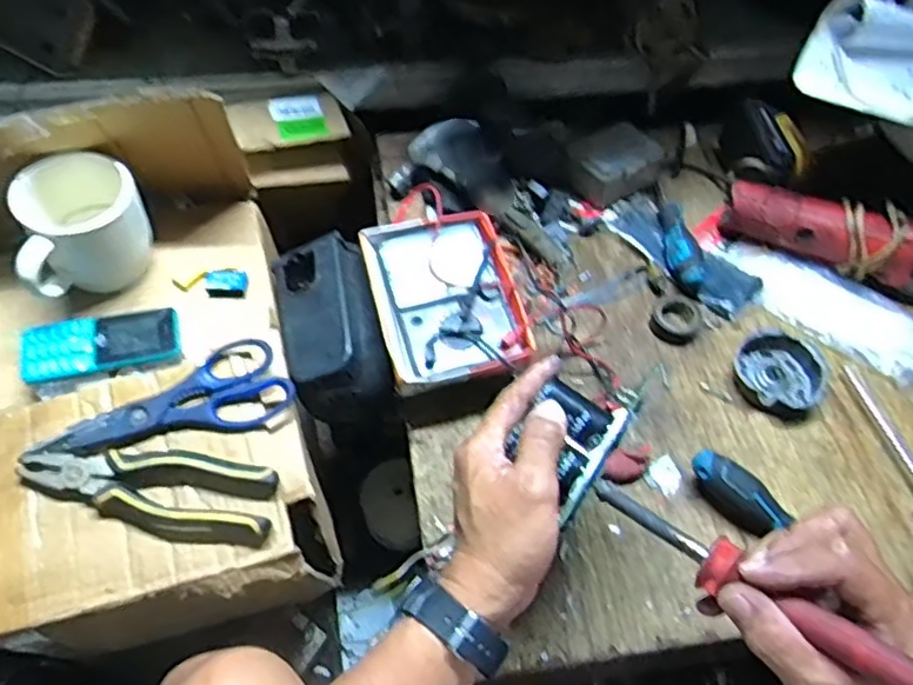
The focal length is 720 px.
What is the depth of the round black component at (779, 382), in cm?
70.3
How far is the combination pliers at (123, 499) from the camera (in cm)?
56.6
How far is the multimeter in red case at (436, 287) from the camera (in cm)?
67.6
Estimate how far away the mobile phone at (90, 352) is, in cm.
62.5
